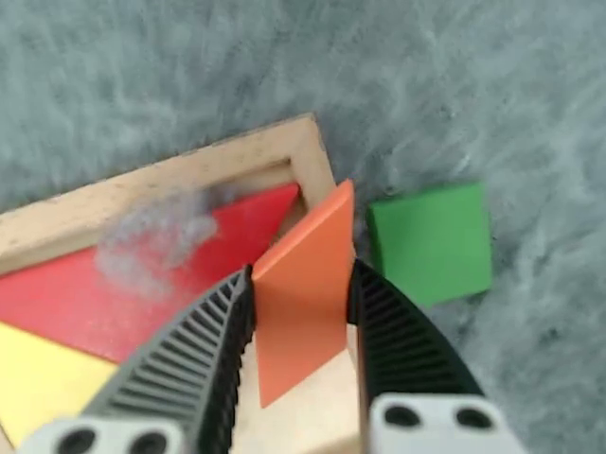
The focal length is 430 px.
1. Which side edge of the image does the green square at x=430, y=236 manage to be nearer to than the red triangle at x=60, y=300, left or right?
right
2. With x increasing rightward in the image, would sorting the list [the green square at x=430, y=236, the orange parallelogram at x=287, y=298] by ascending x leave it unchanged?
no
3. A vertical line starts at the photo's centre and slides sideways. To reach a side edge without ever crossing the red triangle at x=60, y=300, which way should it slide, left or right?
right
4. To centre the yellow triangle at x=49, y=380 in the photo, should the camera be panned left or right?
left
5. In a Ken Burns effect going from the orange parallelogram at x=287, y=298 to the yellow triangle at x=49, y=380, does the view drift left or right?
left
